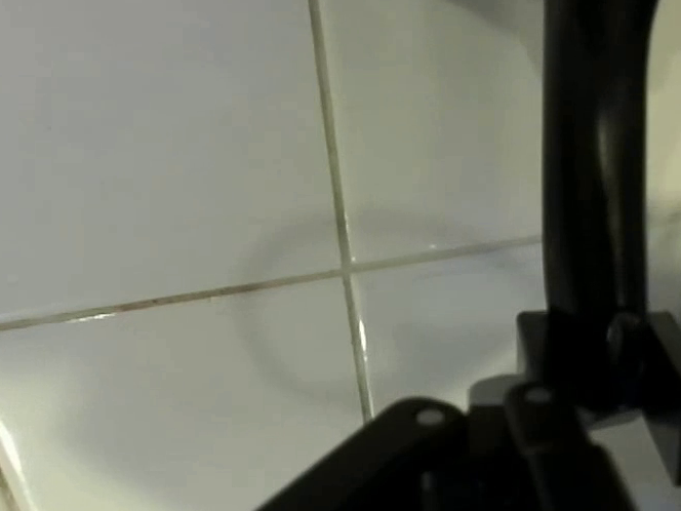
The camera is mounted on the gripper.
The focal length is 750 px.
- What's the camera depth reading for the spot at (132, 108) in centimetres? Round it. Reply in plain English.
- 19 cm.
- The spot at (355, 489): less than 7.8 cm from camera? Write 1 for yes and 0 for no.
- 0
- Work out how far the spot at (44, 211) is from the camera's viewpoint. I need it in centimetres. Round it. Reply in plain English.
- 20 cm from the camera.
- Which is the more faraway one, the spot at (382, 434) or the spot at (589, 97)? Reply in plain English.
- The spot at (589, 97), it's more distant.
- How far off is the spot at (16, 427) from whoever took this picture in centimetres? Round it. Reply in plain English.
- Estimated at 22 cm.
